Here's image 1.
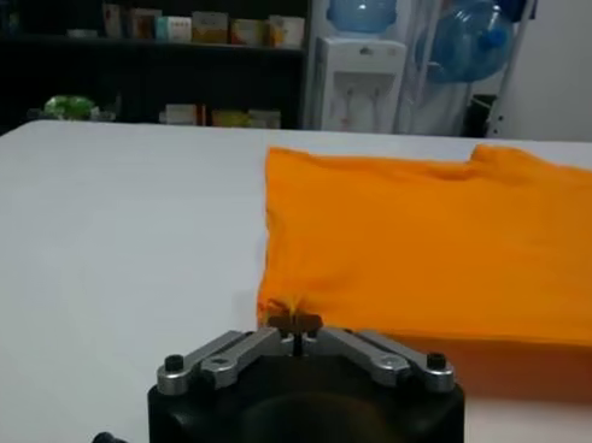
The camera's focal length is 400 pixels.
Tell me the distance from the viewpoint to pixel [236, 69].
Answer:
181 centimeters from the camera.
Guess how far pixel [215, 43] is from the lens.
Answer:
I'd estimate 156 centimeters.
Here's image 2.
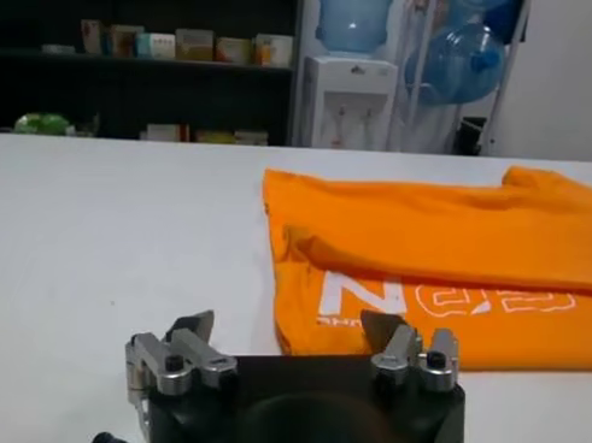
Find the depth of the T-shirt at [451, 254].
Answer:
The camera is 36 centimeters from the T-shirt at [451, 254].
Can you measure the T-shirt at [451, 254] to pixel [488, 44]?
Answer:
Straight line: 138 centimeters.
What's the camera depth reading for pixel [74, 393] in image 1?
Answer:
Approximately 23 centimeters.
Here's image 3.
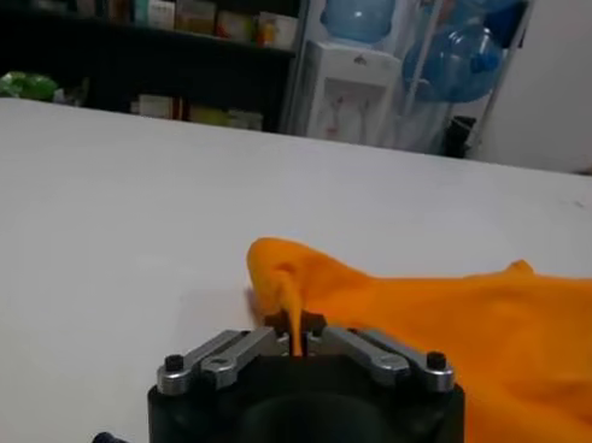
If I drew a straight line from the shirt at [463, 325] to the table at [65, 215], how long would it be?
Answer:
Just about 32 centimeters.
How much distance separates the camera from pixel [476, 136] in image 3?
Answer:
It's roughly 171 centimeters from the lens.
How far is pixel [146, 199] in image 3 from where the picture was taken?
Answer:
I'd estimate 38 centimeters.
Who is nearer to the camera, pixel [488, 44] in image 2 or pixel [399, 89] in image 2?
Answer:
Closer: pixel [488, 44] in image 2
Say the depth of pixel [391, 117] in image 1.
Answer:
I'd estimate 163 centimeters.
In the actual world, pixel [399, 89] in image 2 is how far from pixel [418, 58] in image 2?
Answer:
Roughly 23 centimeters.
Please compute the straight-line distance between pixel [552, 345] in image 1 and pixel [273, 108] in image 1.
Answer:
Roughly 178 centimeters.
